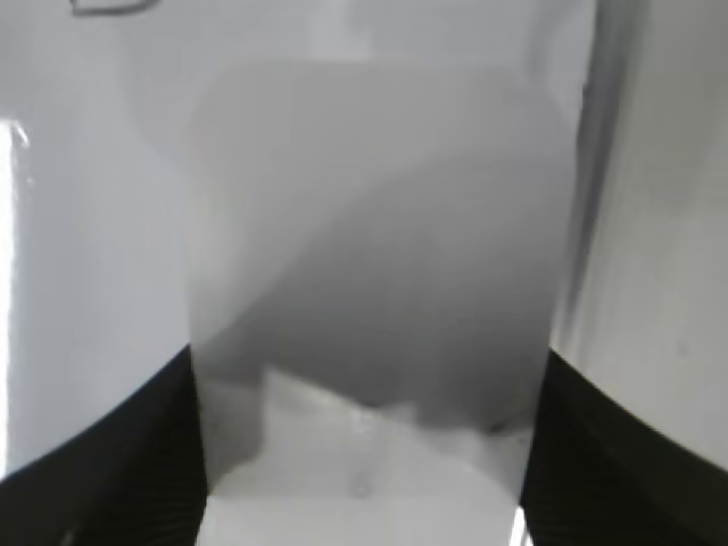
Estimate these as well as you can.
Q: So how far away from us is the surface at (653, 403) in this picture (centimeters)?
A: approximately 25.8 centimeters
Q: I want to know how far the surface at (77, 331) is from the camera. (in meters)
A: approximately 0.245 meters
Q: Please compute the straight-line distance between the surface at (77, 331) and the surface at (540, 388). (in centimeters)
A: approximately 21.2 centimeters
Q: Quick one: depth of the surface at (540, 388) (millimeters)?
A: approximately 104 millimeters
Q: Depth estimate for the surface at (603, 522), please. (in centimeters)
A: approximately 7.8 centimeters
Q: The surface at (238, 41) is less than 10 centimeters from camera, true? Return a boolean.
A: false
